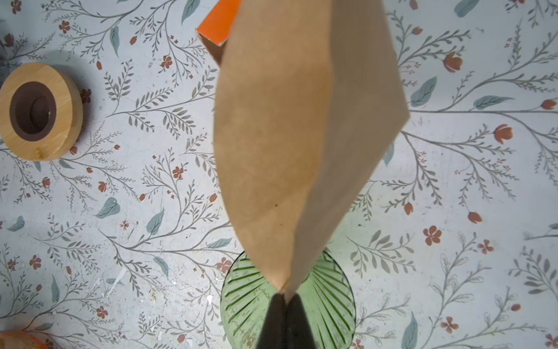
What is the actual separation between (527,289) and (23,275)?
0.550m

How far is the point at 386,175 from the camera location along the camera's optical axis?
0.230 metres

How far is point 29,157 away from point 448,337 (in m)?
0.463

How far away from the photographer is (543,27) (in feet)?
0.658

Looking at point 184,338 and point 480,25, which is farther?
point 184,338

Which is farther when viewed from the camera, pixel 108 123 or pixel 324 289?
pixel 108 123

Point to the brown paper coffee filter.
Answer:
(301, 126)

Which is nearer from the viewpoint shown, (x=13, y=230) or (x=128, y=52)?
(x=128, y=52)

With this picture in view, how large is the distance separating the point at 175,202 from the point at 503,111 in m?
0.332

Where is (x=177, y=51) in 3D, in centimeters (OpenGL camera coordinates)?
(-11.0, 12.6, -26.6)

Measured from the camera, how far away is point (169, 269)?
278 mm

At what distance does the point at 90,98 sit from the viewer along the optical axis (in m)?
0.288

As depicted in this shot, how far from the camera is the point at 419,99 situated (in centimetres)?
22.2

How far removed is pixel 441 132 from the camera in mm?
220

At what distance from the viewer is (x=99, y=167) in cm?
29.0

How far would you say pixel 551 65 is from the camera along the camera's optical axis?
0.201 meters

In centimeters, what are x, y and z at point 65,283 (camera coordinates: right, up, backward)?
(-25.7, -12.2, -30.5)

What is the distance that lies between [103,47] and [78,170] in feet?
0.449
